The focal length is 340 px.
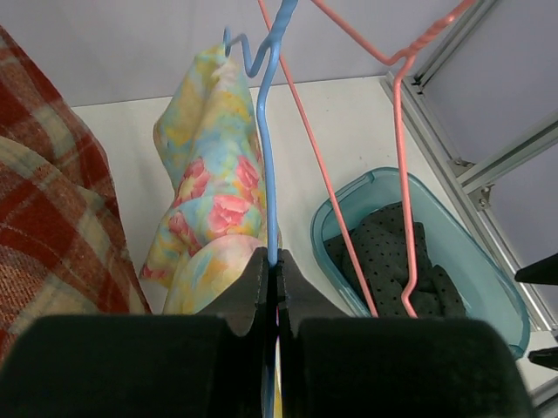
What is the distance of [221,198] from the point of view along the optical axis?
230 millimetres

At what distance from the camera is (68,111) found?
346mm

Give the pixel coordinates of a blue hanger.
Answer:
(266, 157)

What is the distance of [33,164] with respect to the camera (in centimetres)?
24.6

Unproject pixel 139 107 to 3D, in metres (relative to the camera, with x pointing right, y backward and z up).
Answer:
(-0.258, -0.618, 0.192)

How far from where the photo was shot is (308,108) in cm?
71.6

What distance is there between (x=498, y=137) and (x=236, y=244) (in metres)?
0.73

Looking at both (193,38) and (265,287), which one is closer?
(265,287)

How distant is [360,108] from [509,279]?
455mm

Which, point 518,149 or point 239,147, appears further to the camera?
point 518,149

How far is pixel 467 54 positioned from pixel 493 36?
0.207 feet

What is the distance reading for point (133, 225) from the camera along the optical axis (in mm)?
531

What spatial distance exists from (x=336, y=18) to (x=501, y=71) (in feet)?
1.21

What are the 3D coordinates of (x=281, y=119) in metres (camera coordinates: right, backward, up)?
(0.002, -0.686, 0.187)

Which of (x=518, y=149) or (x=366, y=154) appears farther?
(x=366, y=154)

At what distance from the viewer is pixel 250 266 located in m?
0.12

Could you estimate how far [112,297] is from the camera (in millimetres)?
277

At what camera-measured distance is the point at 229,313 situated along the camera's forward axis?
78 millimetres
